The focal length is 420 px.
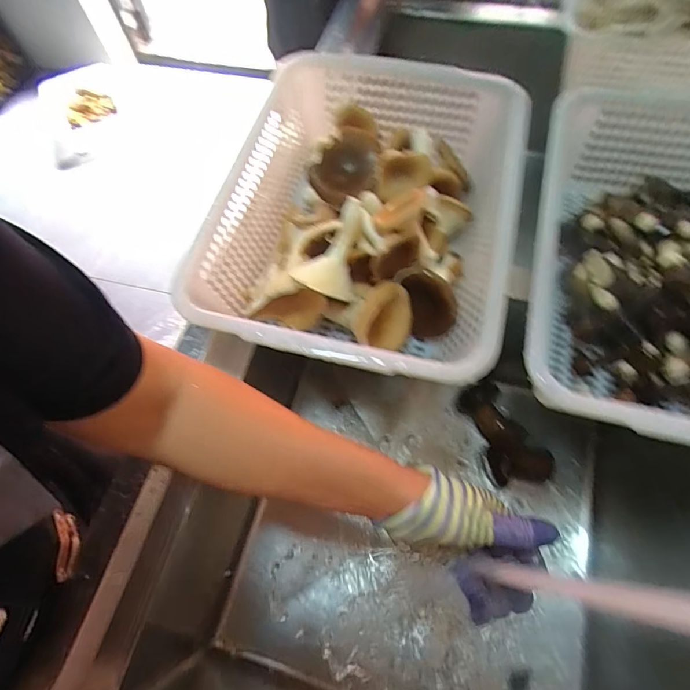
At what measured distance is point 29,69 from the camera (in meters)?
1.615

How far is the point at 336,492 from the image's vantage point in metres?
0.331

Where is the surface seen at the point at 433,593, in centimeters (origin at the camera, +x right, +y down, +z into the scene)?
(12.7, 35.6, 59.7)

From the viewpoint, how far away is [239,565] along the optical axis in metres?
0.624

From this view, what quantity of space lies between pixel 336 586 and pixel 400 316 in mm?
424

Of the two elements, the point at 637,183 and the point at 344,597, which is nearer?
the point at 637,183

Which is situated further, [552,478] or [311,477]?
[552,478]

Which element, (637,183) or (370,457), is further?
(637,183)

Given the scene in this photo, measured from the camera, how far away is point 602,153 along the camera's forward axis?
1.673ft

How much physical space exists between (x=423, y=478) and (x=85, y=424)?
0.250 metres

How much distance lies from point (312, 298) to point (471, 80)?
31.6 cm

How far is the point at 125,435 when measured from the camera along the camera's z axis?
29.4 cm

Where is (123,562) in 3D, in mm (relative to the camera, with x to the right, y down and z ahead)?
(-209, 206, 393)

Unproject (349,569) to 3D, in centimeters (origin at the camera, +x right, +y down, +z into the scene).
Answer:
(0.6, 33.4, 61.9)

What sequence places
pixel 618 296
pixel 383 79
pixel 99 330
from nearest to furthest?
pixel 99 330 → pixel 618 296 → pixel 383 79

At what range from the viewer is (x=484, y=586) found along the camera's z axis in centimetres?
34.2

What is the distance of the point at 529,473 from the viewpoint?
632 mm

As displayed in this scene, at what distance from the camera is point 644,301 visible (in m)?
0.427

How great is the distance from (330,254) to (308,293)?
2.00 inches

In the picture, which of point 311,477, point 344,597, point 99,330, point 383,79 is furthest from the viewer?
point 344,597

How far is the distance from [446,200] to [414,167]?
0.175 ft

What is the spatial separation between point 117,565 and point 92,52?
2.755 metres

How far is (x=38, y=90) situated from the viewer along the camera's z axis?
171.9 cm
